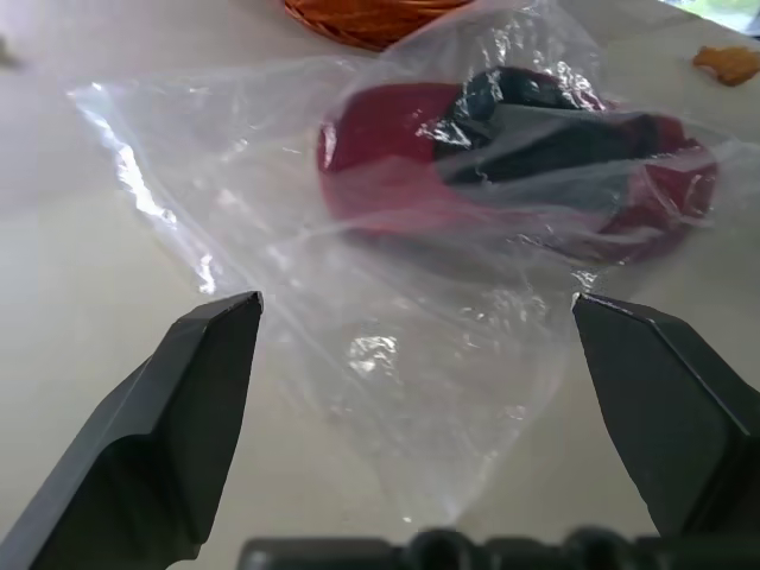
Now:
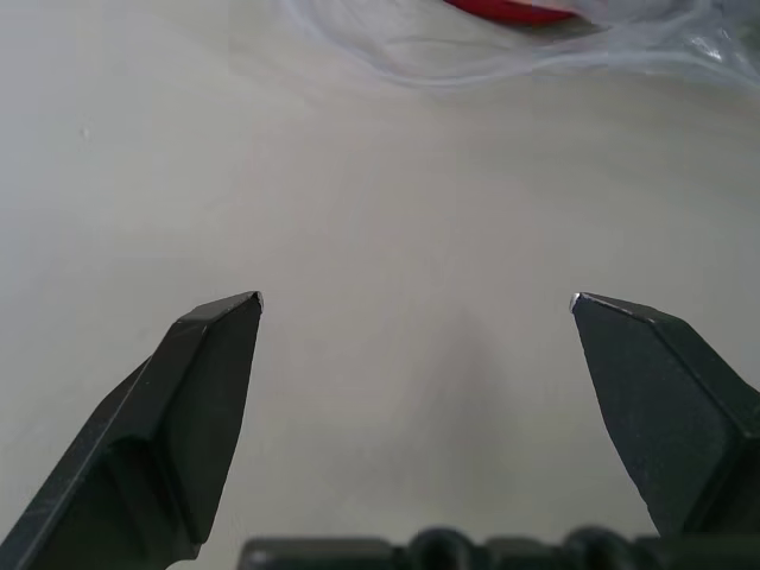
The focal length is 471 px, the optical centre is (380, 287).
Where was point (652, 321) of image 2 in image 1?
on the gripper
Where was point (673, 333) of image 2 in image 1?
on the gripper
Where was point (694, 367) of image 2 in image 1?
on the gripper
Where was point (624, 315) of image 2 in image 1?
on the gripper
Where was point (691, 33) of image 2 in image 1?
out of view
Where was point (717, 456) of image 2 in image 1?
on the gripper
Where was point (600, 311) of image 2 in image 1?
on the gripper
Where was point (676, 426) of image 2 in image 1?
on the gripper
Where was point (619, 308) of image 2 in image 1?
on the gripper
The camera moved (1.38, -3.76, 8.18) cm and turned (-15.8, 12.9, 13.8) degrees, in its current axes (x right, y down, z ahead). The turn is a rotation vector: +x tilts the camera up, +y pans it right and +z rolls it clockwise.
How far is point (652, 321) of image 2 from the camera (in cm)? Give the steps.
Match in image 1: it moves with the camera, so can't triangulate
Depth ≈ 7.6 cm
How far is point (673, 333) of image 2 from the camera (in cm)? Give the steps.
Match in image 1: it moves with the camera, so can't triangulate
Depth ≈ 7.3 cm
